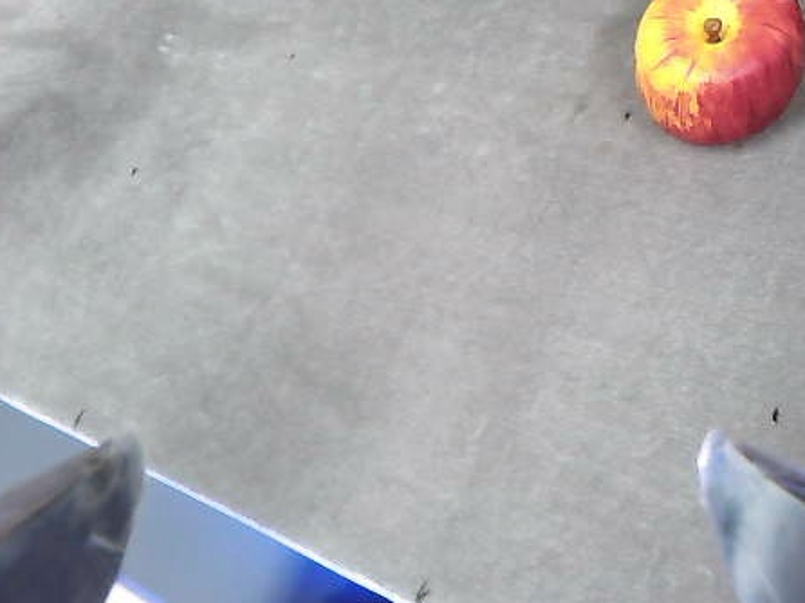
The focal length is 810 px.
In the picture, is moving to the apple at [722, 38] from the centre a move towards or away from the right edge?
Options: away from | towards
towards
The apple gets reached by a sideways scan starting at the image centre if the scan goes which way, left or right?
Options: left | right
right
